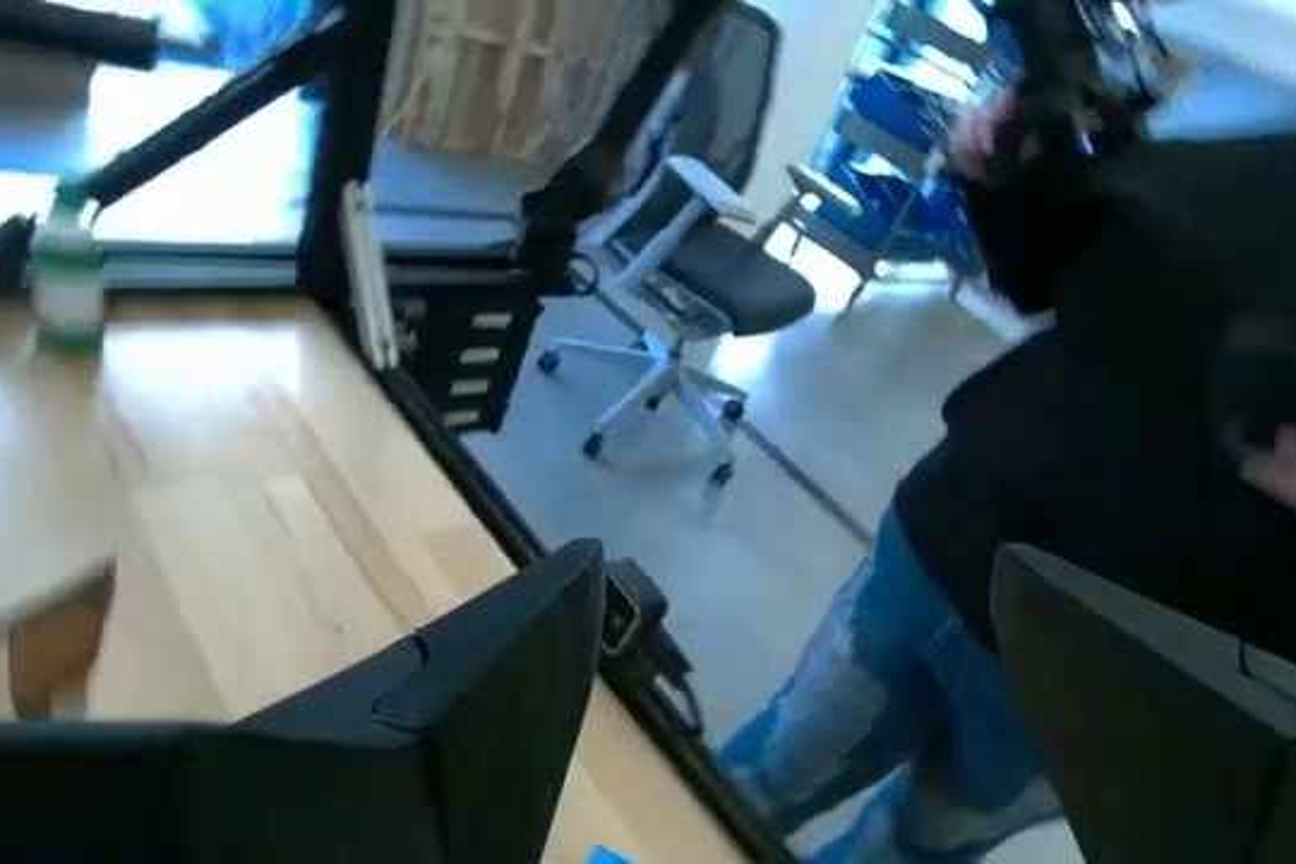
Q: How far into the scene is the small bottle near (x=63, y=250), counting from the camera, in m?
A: It's roughly 0.485 meters from the lens.
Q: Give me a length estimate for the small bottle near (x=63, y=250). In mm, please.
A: It comes to about 108 millimeters.
